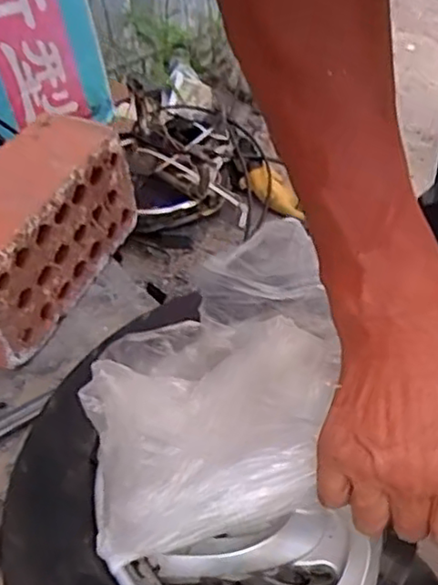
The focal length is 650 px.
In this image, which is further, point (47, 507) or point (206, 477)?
point (47, 507)

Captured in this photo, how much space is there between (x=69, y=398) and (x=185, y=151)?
3.308 ft

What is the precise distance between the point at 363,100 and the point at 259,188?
1072mm

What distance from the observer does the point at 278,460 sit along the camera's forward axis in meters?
0.370

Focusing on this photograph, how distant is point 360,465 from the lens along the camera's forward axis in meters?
0.330

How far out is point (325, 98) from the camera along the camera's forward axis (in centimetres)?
31.8

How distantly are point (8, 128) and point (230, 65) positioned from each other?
1.010 m

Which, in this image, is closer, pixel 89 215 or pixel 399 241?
pixel 399 241

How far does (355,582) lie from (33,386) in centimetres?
35.2

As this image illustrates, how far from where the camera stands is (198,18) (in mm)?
1700

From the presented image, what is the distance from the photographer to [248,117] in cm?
162.1

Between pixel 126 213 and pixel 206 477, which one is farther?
pixel 126 213

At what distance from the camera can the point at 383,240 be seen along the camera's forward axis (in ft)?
1.052

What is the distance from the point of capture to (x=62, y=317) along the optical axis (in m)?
0.648

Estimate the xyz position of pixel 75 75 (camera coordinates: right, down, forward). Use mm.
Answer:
(-162, -248, 866)

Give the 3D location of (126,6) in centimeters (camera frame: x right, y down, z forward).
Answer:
(-18.4, -60.0, 159.2)

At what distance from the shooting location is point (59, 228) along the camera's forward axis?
0.622m

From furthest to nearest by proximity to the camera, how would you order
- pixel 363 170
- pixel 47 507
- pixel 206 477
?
pixel 47 507 > pixel 206 477 > pixel 363 170

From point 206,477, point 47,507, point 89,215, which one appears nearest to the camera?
point 206,477

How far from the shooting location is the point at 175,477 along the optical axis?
366 millimetres

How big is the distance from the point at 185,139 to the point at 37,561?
1.151 m

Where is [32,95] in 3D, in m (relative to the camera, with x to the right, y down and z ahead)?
(-0.208, -0.218, 0.849)

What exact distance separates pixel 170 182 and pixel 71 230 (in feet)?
2.445
